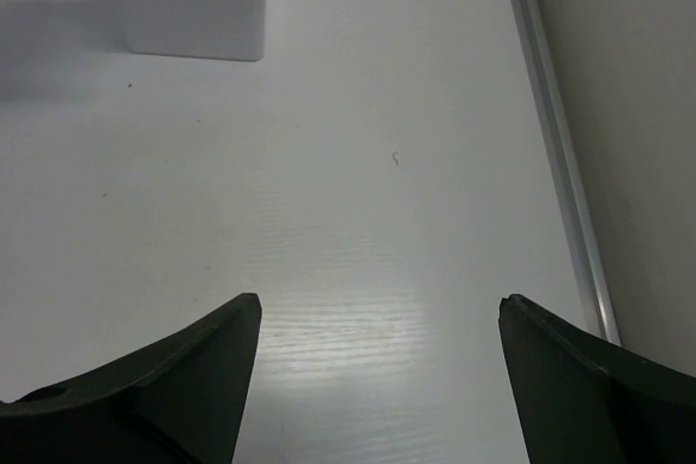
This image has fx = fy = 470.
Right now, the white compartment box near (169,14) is 0.243 m from the gripper tips.
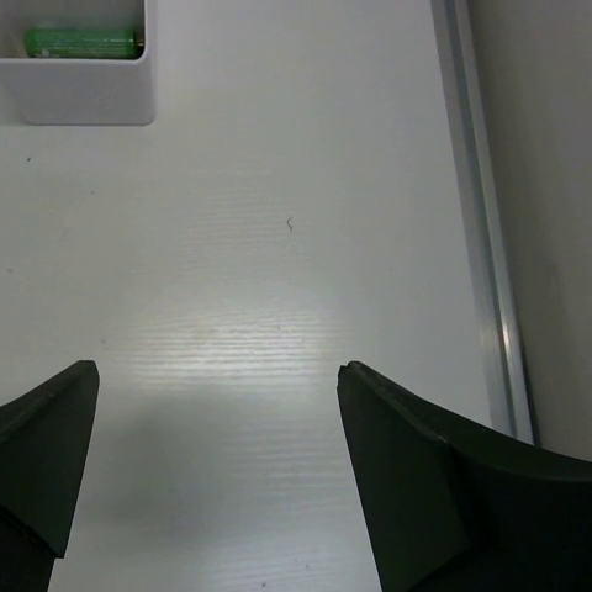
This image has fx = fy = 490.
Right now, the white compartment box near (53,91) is 0.233 m from the gripper tips.
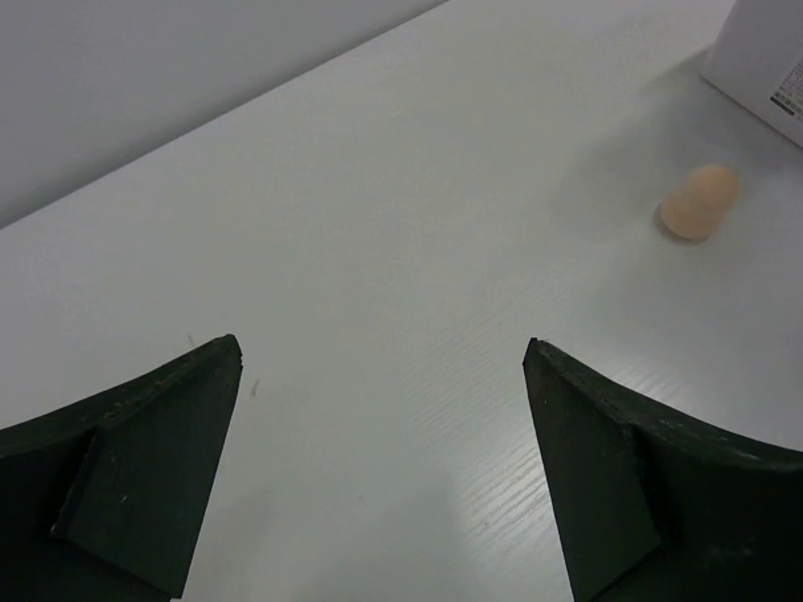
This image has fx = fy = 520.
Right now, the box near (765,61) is 0.412 m from the gripper tips.
